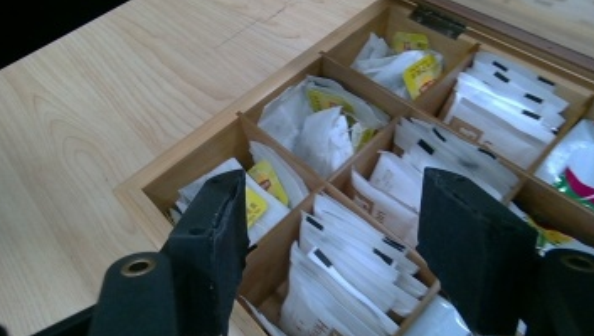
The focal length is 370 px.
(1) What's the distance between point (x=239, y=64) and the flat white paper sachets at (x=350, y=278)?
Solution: 9.9 inches.
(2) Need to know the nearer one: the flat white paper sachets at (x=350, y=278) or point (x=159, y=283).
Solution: Point (x=159, y=283).
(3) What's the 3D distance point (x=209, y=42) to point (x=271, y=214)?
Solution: 9.6 inches.
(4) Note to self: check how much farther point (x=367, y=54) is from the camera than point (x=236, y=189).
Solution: 6.5 inches.
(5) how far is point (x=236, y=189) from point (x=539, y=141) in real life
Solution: 6.8 inches.
